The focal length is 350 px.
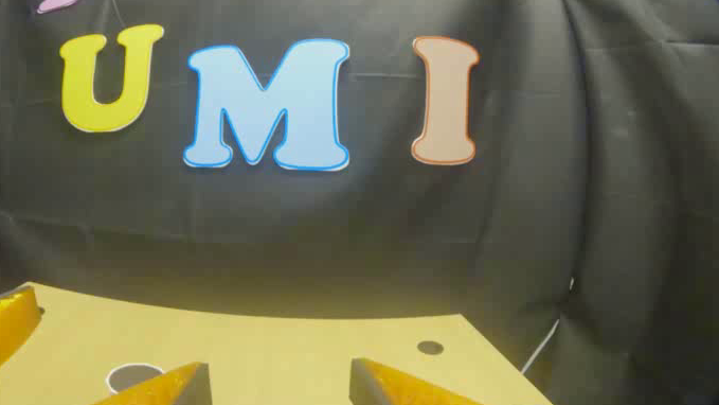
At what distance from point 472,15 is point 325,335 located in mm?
853

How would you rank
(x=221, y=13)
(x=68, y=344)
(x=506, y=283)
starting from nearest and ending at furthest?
(x=68, y=344) → (x=221, y=13) → (x=506, y=283)

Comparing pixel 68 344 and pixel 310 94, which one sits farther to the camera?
pixel 310 94

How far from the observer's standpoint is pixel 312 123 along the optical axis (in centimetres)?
65.1

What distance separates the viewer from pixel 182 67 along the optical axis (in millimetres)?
609

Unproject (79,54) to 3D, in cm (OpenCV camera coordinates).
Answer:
(-65.5, -43.5, 55.2)

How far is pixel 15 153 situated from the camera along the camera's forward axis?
0.545 metres

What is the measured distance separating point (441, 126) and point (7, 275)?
4.160 ft

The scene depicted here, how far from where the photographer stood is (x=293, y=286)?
2.292ft

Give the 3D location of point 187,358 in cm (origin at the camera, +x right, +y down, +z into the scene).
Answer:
(-26.9, 29.8, 45.6)

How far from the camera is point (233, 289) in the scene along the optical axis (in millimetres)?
685

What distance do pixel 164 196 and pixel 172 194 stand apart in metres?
0.019

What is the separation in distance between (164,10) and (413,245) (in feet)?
2.722

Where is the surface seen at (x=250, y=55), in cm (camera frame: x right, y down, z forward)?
(-21.0, -35.0, 62.3)

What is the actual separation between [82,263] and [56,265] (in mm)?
99

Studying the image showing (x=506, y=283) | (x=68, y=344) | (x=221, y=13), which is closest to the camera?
(x=68, y=344)

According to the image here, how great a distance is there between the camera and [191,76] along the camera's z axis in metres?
0.615

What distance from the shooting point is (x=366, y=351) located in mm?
571

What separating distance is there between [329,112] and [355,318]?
49.6 cm

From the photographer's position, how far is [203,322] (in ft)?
1.935

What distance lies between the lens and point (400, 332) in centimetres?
65.1

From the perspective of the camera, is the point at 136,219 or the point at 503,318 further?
the point at 503,318
